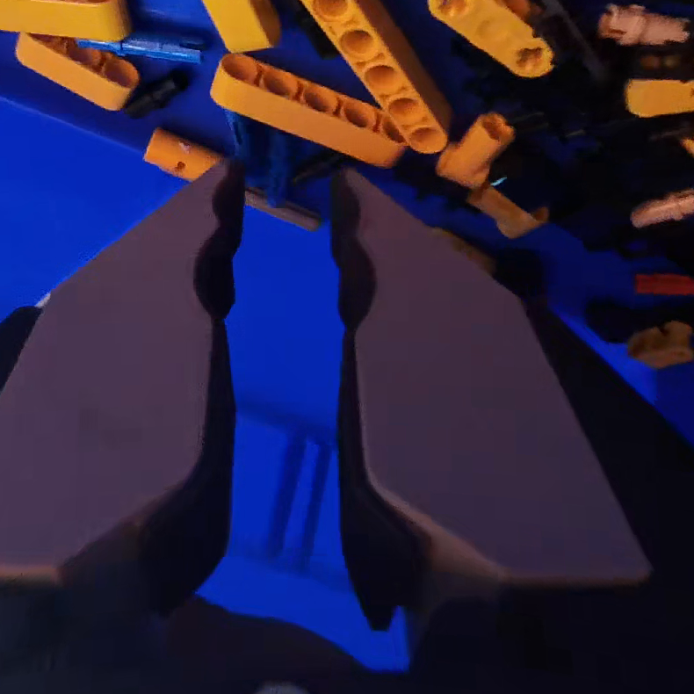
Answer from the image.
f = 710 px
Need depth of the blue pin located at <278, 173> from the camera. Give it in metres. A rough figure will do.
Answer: About 0.15 metres.
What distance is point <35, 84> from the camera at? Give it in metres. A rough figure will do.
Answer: 0.14 metres or so.
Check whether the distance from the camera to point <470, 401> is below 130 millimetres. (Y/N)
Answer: Y
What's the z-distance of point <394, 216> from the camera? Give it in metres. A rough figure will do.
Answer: 0.11 metres from the camera.
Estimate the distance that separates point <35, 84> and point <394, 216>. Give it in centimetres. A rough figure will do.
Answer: Somewhere around 9 centimetres.
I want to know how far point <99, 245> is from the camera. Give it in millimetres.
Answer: The camera is 146 millimetres from point <99, 245>.
